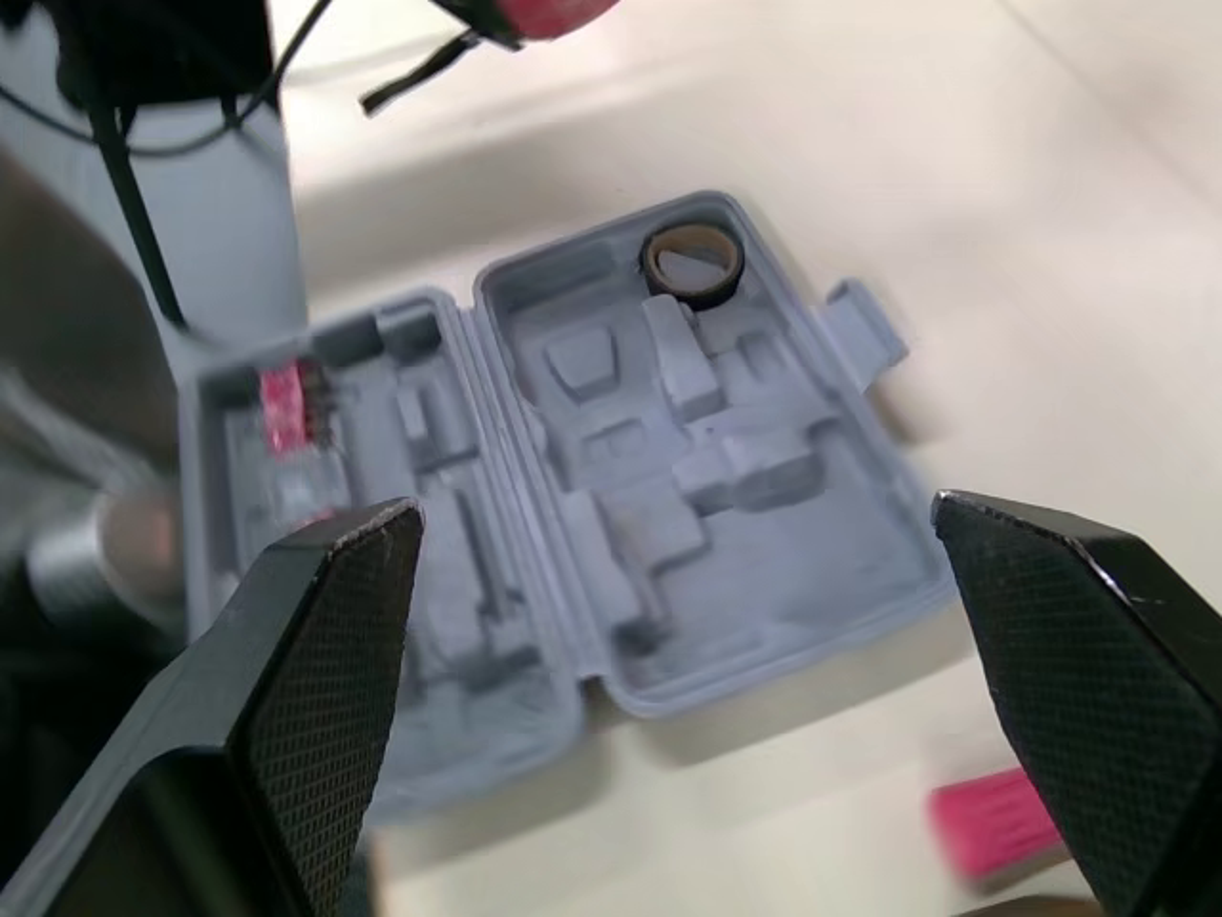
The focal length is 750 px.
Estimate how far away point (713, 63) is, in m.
0.40
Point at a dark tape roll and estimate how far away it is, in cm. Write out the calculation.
Pixel: (690, 237)
Edges: (646, 243), (740, 282)
Apparent size = √((740 − 646)² + (282 − 243)²) = 102 px
Actual size ≈ 4.5 cm
Distance = focal length × actual size / apparent size = 750 × 4.5 / 102 = 33.1 cm
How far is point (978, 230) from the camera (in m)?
0.32
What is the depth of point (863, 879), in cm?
21.0
